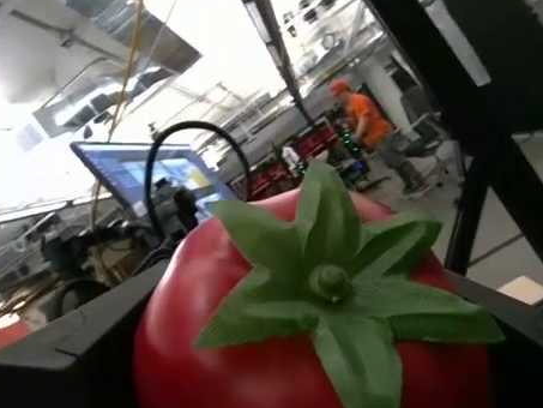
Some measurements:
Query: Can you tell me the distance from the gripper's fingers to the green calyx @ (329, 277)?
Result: about 44 millimetres
